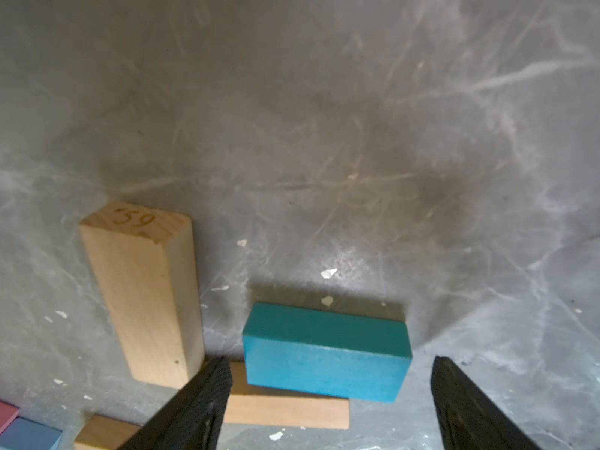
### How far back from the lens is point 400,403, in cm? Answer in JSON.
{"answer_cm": 12.3}

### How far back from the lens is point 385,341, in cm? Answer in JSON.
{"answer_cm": 8.9}

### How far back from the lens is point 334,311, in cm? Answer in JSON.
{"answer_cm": 9.8}

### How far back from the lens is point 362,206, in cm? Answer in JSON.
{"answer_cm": 7.5}

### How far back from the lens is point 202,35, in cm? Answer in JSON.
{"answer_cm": 6.1}

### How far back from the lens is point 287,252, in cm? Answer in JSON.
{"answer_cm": 8.7}

